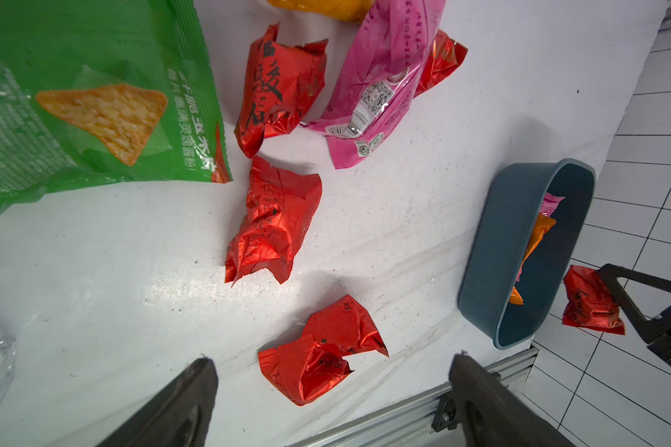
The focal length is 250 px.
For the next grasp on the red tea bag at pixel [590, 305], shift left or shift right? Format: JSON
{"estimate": "right"}
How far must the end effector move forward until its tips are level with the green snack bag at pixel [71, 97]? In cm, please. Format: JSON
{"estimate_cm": 4.8}
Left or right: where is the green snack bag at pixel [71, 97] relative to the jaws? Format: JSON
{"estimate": "left"}
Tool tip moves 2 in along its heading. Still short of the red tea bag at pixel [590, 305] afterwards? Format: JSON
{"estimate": true}
